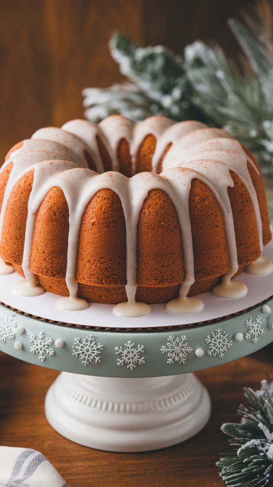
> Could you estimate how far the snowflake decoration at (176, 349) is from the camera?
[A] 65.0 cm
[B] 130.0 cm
[A]
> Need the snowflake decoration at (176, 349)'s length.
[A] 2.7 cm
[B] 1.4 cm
[A]
